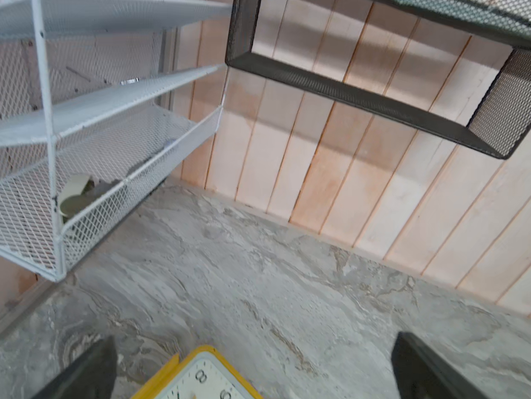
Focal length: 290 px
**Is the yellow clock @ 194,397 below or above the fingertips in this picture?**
Below

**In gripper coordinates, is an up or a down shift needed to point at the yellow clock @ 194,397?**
Down

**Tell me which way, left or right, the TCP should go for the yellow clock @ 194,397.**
Left

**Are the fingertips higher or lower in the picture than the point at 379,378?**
Higher

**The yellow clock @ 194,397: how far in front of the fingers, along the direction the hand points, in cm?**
8.7 centimetres

